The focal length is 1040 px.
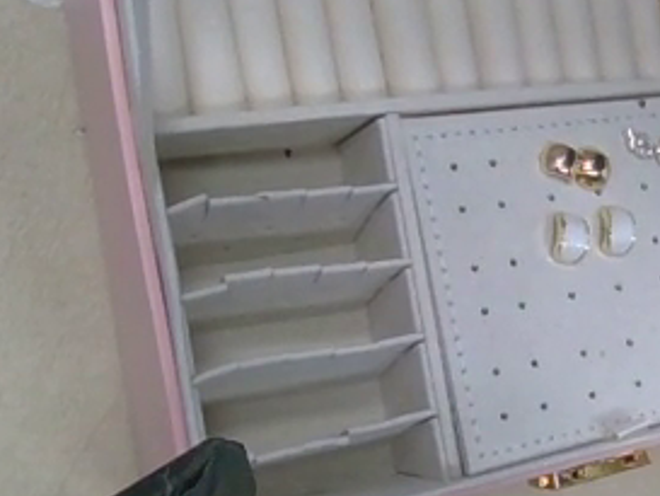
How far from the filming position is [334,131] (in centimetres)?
27.9

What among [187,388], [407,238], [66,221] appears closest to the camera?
[187,388]

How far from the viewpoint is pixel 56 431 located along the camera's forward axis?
320 millimetres

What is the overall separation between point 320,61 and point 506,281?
0.250 feet

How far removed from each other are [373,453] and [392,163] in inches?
2.99

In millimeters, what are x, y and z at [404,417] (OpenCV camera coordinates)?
(20, 43, 267)

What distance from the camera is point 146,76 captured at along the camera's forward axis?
256 millimetres

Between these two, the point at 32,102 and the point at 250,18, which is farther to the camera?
the point at 32,102

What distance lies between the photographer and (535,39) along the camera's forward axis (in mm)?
301

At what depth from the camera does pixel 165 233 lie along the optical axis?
0.814 feet

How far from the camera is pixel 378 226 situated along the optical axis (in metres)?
0.278

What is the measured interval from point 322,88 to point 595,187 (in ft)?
0.270

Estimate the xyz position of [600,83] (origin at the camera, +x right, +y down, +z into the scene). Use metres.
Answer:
(0.079, -0.048, 0.297)

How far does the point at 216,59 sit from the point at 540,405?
0.123m

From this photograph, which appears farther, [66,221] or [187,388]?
[66,221]

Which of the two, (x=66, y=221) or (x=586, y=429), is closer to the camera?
(x=586, y=429)

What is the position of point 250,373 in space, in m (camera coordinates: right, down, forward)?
(-0.018, 0.031, 0.261)

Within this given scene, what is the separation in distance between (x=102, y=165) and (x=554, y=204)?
0.400 feet

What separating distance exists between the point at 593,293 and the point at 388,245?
0.062m

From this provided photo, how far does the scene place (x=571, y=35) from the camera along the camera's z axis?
305 mm

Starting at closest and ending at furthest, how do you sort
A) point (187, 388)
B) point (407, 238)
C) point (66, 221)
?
1. point (187, 388)
2. point (407, 238)
3. point (66, 221)

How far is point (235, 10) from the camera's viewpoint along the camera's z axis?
276 mm

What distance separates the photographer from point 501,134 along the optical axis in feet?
0.942
